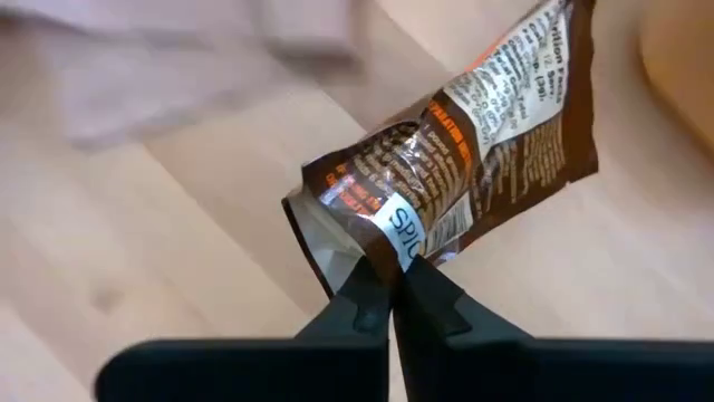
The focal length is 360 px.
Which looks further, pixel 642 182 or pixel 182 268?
pixel 182 268

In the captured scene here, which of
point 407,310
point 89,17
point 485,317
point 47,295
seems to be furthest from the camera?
point 47,295

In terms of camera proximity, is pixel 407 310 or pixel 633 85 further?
pixel 633 85

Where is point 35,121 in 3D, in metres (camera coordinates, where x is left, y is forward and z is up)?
(0.202, 0.225, 0.050)

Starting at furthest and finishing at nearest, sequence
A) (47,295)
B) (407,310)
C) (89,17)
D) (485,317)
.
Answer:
(47,295) → (89,17) → (407,310) → (485,317)

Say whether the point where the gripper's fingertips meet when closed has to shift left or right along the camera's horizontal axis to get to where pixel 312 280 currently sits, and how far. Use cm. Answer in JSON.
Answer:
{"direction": "left", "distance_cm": 3.6}

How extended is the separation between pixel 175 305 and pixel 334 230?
182mm

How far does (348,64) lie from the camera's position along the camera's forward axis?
0.191 metres

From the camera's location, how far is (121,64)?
8.17 inches

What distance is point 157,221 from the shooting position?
224mm

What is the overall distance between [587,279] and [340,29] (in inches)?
7.05

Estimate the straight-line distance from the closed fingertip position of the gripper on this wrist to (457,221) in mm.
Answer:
25

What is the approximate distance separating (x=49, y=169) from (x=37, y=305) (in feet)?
0.314

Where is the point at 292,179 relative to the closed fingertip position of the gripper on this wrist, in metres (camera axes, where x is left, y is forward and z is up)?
(0.046, 0.098, 0.031)

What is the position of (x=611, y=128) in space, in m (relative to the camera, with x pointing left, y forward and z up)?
(-0.127, 0.178, 0.036)

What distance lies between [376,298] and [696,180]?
19.4 cm

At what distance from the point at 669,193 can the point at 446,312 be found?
0.180 metres

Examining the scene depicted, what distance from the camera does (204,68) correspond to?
201mm

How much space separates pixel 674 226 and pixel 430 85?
141mm

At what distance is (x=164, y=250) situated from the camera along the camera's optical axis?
22.5 centimetres

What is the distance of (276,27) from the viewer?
7.39 inches

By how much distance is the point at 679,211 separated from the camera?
17.7 centimetres

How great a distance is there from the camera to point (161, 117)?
209 mm

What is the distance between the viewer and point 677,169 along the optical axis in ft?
0.574

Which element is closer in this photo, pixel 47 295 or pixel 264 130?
pixel 264 130

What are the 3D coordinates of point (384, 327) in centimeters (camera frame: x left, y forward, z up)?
(-0.5, 6.1, -2.1)

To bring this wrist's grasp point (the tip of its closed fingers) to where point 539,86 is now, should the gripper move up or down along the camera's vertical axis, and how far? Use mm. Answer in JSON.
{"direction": "up", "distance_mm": 54}
